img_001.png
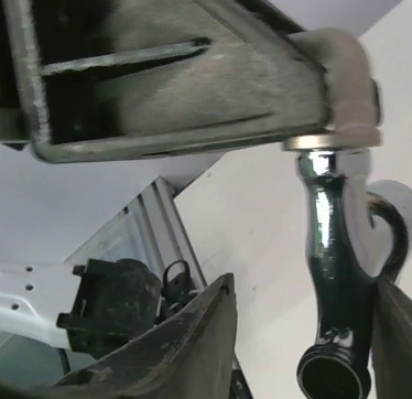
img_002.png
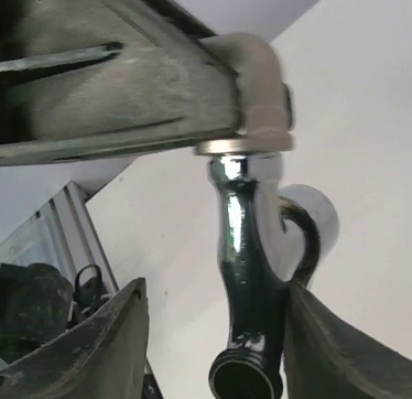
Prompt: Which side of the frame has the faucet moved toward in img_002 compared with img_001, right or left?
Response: Left.

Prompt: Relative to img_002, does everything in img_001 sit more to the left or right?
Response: Right.

